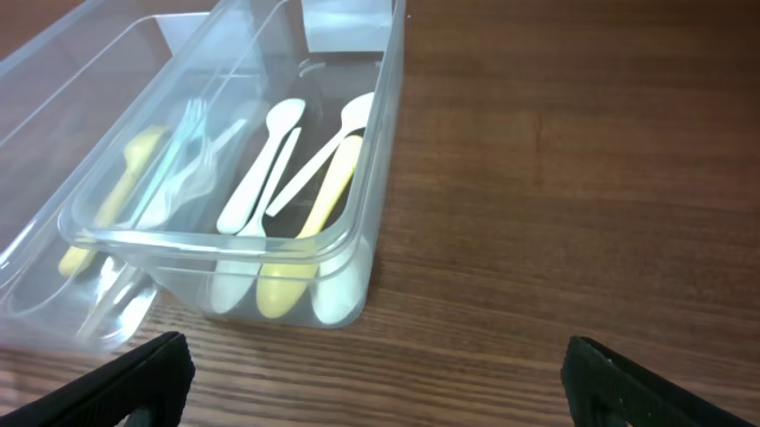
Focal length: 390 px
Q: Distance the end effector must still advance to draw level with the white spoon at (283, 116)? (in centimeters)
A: About 27.9 centimeters
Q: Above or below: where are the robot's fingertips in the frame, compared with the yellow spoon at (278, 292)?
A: Below
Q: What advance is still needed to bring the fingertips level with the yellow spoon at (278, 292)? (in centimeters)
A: About 8.0 centimeters
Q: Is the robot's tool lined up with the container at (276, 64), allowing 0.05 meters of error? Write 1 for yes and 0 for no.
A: 0
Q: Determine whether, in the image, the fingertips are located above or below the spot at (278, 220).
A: Below
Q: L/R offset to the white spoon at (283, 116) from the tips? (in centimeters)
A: Left: 8.6 centimeters
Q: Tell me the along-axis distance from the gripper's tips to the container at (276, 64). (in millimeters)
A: About 331 millimeters
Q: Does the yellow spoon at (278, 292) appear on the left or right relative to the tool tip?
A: Left
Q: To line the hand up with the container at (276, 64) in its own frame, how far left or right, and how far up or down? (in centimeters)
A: Left: 10.1 centimeters; up: 4.7 centimeters
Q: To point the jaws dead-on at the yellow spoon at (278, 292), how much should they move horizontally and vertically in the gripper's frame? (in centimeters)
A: Left: 4.8 centimeters; down: 4.1 centimeters
